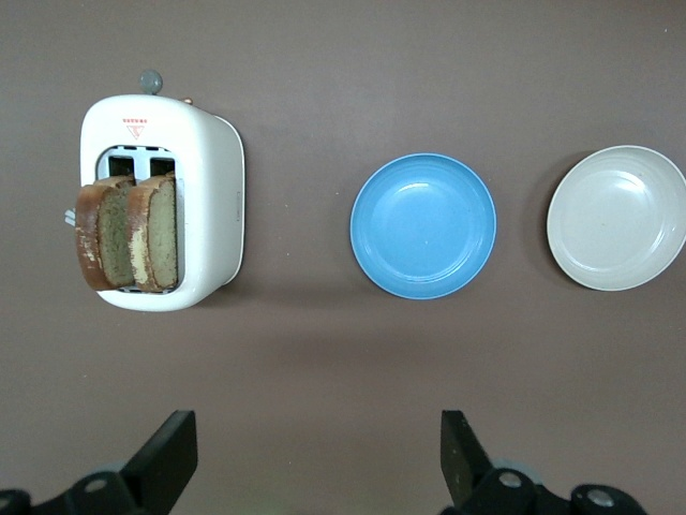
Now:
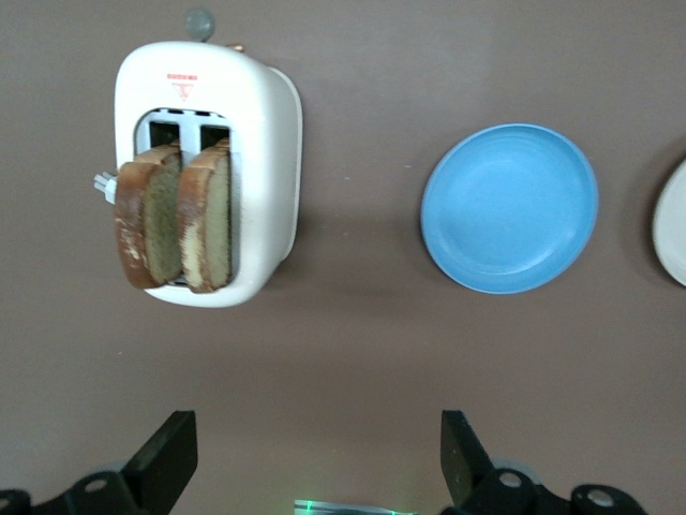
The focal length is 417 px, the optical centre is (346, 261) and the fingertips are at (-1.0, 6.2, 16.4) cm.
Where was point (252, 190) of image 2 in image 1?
[193, 208]
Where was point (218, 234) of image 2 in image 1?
[164, 243]
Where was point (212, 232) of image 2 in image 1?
[158, 240]
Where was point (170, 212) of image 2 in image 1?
[123, 227]
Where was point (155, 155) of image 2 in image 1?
[112, 180]
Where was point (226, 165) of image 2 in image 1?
[171, 188]
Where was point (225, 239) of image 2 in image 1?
[172, 249]
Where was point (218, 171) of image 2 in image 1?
[162, 191]
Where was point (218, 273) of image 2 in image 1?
[164, 275]
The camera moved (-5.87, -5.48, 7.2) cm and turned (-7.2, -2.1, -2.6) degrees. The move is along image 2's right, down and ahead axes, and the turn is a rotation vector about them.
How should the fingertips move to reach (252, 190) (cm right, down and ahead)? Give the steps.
In image 1: (193, 208)
Lens distortion: small
Without the rotation = (193, 208) rotated by (7.2, 2.1, 2.6) degrees = (210, 148)
Shift in x = 210 - 252 = -42 px
Pixels from centre = 210 - 346 = -136 px
Depth = (focal length * move right - pixels from centre * move ahead) / shift = (417 * (-5.87) - (-136) * 7.2) / (-42) = (-2447.79 - (-979.2)) / (-42) = -1468.59 / (-42) = 35.0 cm
Right of the camera = (x - centre x) * depth / focal length = (252 - 346) * 35.0 / 417 = -7.9 cm
Down from the camera = (y - centre y) * depth / focal length = (190 - 261) * 35.0 / 417 = -6.0 cm
From the fingertips = (right, down, depth) - fingertips = (-7.9, -6.0, 35.0) - (-1.0, 6.2, 16.4) = (-6.9, -12.2, 18.6) cm
Between the fingers? no
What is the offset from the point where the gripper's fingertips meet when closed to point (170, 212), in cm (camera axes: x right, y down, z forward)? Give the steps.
In image 1: (123, 227)
Lens distortion: small
Without the rotation = (123, 227) rotated by (7.2, 2.1, 2.6) degrees = (141, 165)
Shift in y = 165 - 212 = -47 px
Pixels from centre = 165 - 261 = -96 px
Depth = (focal length * move down - pixels from centre * move ahead) / shift = (417 * (-5.48) - (-96) * 7.2) / (-47) = (-2285.16 - (-691.2)) / (-47) = -1593.96 / (-47) = 33.9 cm
Right of the camera = (x - centre x) * depth / focal length = (170 - 346) * 33.9 / 417 = -14.3 cm
Down from the camera = (y - centre y) * depth / focal length = (212 - 261) * 33.9 / 417 = -4.0 cm
From the fingertips = (right, down, depth) - fingertips = (-14.3, -4.0, 33.9) - (-1.0, 6.2, 16.4) = (-13.3, -10.2, 17.5) cm
Between the fingers? no
